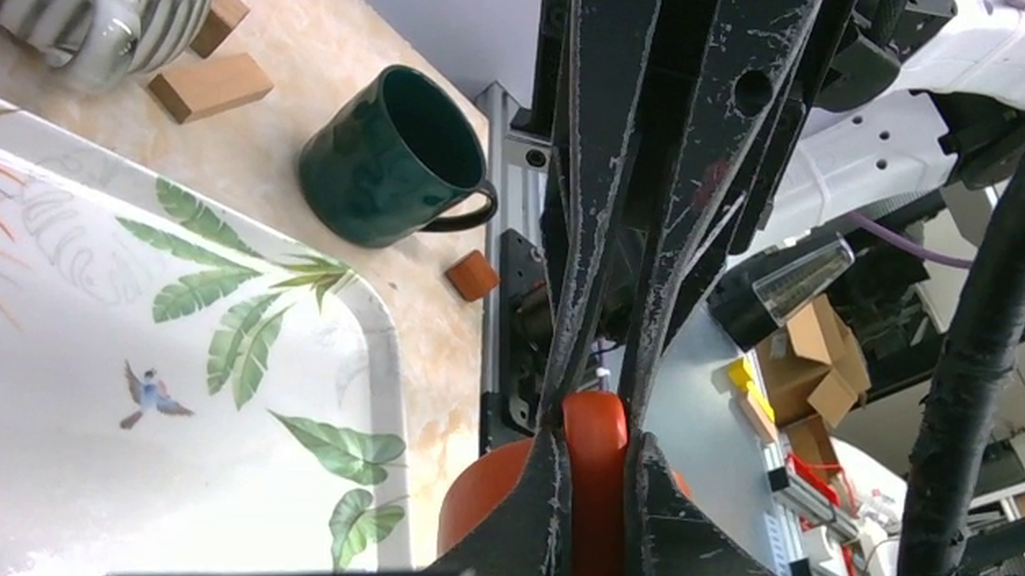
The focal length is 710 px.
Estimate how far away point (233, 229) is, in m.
0.37
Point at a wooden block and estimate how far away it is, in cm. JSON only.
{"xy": [198, 90], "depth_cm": 38.7}
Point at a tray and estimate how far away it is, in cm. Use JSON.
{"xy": [149, 401], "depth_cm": 29.9}
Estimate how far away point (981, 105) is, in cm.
44.5
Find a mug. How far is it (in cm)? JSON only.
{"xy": [390, 167], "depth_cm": 40.9}
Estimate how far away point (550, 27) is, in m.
0.17
